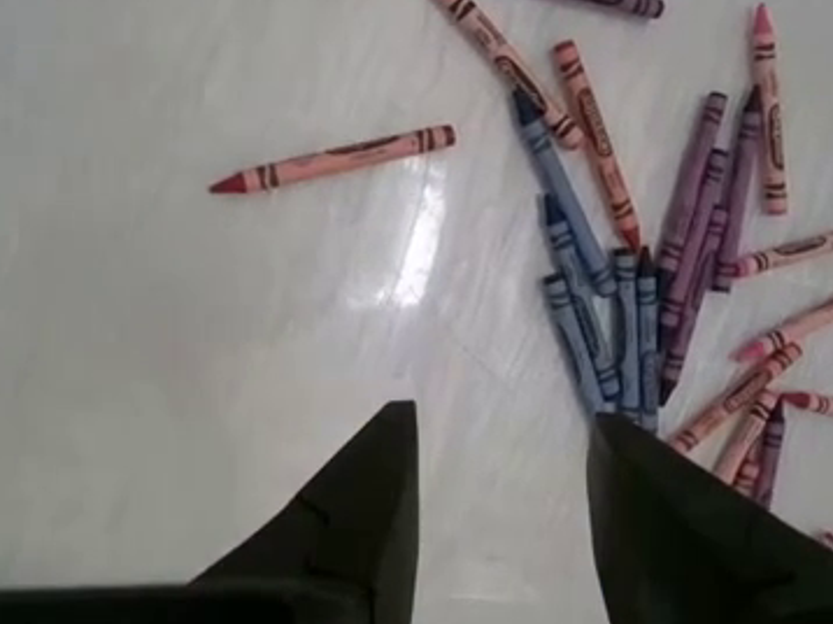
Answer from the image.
1. How far should you strafe to line up with the blue crayon located at (529, 117), in inches? Roughly is fine.
Right: 1 in.
2. Seen from my wrist camera, is the blue crayon located at (529, 117) above or below my line, and how far, in inches? Roughly is fine.
Up: 1 in.
3. In gripper-forward terms, how far away is the blue crayon located at (529, 117) from the tips, in inches? Roughly is fine.
8 in.
